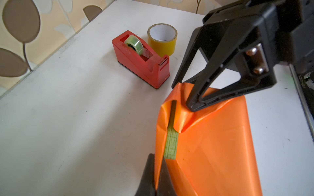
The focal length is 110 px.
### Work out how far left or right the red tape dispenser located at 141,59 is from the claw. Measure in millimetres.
33 left

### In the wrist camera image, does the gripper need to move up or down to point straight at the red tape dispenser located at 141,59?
up

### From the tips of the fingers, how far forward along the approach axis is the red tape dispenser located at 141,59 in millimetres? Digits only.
208

